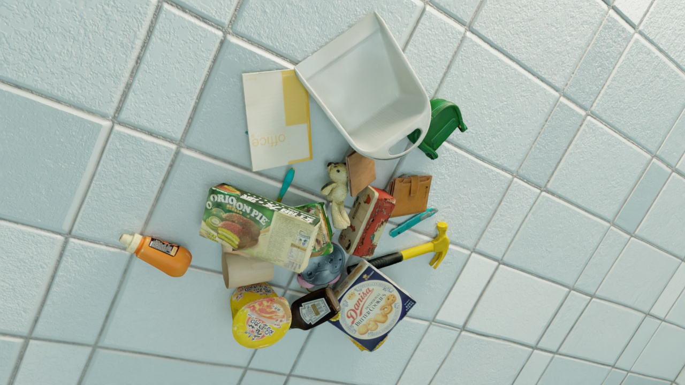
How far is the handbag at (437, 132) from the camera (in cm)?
118.4
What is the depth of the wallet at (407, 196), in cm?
123.5
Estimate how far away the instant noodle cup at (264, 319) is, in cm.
115.6
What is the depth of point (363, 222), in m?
1.16
